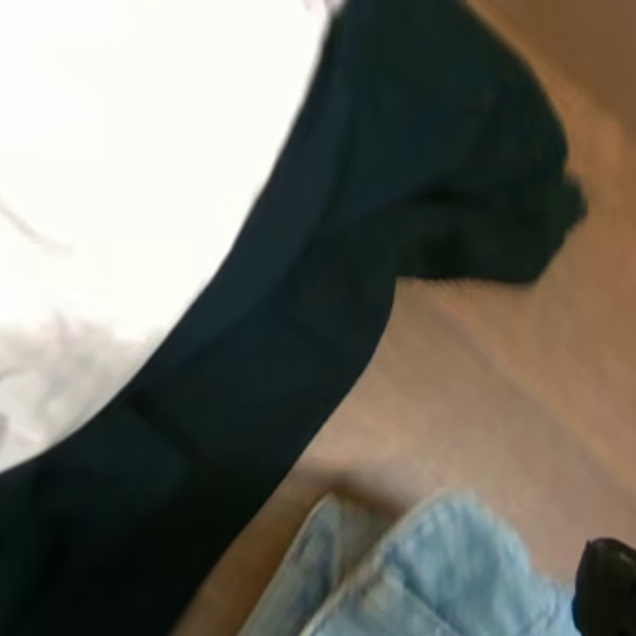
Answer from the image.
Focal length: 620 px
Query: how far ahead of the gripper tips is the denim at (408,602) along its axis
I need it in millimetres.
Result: 115mm
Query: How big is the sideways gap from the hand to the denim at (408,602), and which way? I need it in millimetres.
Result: right 52mm
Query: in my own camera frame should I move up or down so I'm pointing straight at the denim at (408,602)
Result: down
